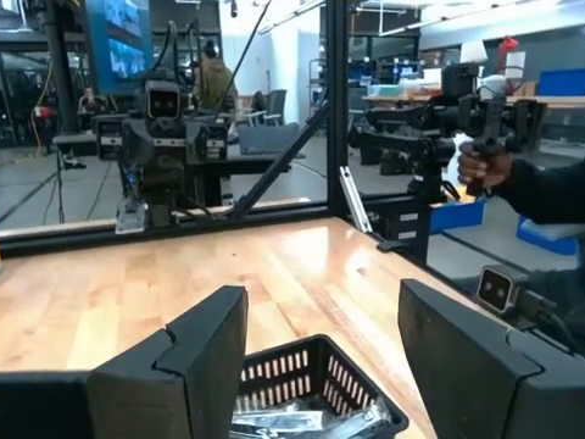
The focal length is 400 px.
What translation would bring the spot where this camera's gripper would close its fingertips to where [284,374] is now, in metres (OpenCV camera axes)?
(-0.015, 0.109, 0.216)

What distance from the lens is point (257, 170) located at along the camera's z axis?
1.236 m

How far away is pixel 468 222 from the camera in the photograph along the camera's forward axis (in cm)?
320.0

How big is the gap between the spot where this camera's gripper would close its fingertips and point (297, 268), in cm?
49.4

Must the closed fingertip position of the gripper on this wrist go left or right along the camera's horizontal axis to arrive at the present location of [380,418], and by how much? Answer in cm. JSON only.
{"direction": "right", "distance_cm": 5.1}

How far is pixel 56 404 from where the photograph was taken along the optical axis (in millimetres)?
35

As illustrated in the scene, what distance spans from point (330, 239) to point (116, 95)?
2.971 feet

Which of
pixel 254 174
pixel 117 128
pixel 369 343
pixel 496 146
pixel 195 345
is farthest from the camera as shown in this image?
pixel 254 174

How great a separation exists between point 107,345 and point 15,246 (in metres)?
0.375

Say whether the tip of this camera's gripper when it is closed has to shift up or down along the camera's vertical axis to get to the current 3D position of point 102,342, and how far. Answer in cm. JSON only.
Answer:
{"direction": "down", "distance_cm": 11.4}

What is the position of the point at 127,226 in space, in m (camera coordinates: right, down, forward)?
(-0.313, 0.013, 0.739)

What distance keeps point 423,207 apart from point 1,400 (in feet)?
3.037

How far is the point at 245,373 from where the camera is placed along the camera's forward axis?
30.9 centimetres

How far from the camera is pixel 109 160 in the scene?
0.548m

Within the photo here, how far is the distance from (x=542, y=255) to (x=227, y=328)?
302.0 cm

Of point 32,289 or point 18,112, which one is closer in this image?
point 32,289

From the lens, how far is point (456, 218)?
3.135m

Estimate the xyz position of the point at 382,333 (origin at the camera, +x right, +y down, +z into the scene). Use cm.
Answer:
(9.8, 12.6, 43.5)

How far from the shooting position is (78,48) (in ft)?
4.004

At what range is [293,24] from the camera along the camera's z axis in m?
4.901

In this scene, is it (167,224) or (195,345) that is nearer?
(195,345)

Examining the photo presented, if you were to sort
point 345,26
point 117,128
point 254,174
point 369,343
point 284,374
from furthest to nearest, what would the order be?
point 254,174 > point 345,26 > point 117,128 > point 369,343 > point 284,374

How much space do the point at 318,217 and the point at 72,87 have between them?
94.5 centimetres

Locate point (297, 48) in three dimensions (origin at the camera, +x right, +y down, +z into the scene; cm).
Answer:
(6.6, -214.1, 495.0)

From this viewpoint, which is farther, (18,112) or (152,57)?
(18,112)

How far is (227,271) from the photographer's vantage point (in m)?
0.595

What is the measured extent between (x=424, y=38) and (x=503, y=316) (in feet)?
17.436
